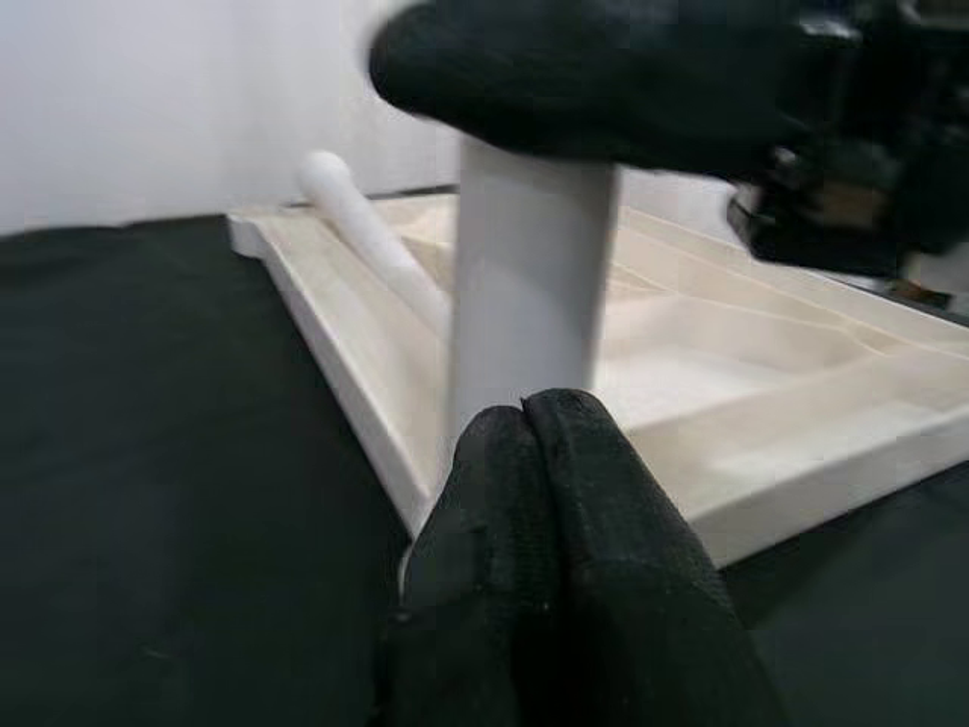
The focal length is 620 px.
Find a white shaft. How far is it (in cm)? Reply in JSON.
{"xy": [536, 220], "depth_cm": 12.9}
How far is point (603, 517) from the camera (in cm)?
6.3
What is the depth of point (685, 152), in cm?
10.7
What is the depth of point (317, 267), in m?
0.380
